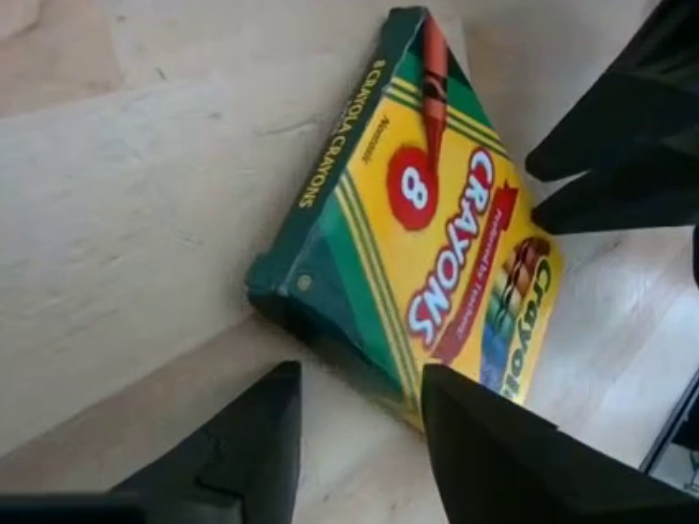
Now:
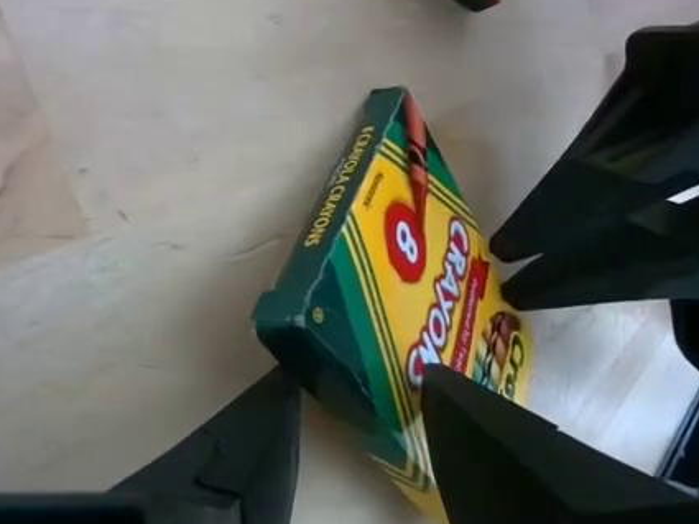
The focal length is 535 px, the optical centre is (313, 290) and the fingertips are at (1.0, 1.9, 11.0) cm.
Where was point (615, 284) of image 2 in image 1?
[654, 210]
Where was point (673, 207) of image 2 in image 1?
out of view
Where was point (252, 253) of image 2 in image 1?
[290, 134]
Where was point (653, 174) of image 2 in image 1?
out of view
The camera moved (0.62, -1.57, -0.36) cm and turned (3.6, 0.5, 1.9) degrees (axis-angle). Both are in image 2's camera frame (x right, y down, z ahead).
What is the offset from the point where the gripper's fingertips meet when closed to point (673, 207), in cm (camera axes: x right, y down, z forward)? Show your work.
Match in image 1: out of view, so can't triangulate
Estimated depth ≈ 16.4 cm
Right of the camera ≈ 11.2 cm
Down from the camera ≈ -2.6 cm
From the fingertips = (right, down, depth) − fingertips = (11.2, -2.6, 16.4) − (1.0, 1.9, 11.0) = (10.2, -4.5, 5.4) cm
Would the fingertips close on that exact spot? no
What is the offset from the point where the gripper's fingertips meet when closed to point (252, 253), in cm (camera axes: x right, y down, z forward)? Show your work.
Match in image 1: (290, 134)
Lens distortion: small
Without the rotation = (290, 134) rotated by (-3.6, -0.5, -1.9) degrees = (281, 171)
Shift in y = 171 − 253 = -82 px
Pixels from centre = 171 − 290 = -119 px
Depth = (focal length × move down − pixels from centre × move ahead) / shift = (535 × (-1.57) − (-119) × (-0.36)) / (-82) = (-839.95 − 42.84) / (-82) = -882.79 / (-82) = 10.8 cm
Right of the camera = (x − centre x) × depth / focal length = (252 − 313) × 10.8 / 535 = -1.2 cm
Down from the camera = (y − centre y) × depth / focal length = (253 − 290) × 10.8 / 535 = -0.7 cm
From the fingertips = (right, down, depth) − fingertips = (-1.2, -0.7, 10.8) − (1.0, 1.9, 11.0) = (-2.2, -2.6, -0.2) cm
Would the fingertips close on that exact spot? no
